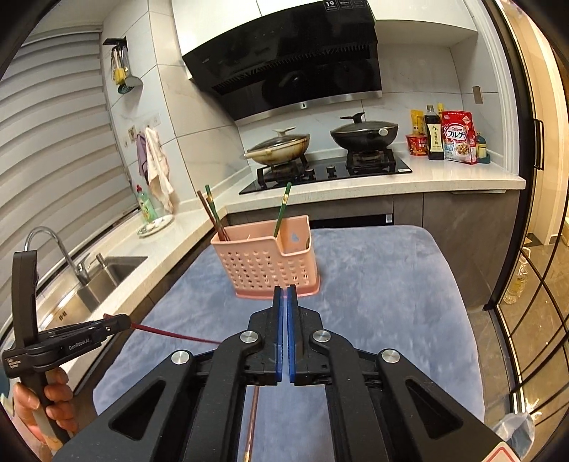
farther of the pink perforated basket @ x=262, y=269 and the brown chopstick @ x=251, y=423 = the pink perforated basket
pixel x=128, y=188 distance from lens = 101 cm
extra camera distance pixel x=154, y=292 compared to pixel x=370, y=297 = 18 cm
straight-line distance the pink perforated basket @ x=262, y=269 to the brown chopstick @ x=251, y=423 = 28 cm
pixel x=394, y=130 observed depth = 77 cm
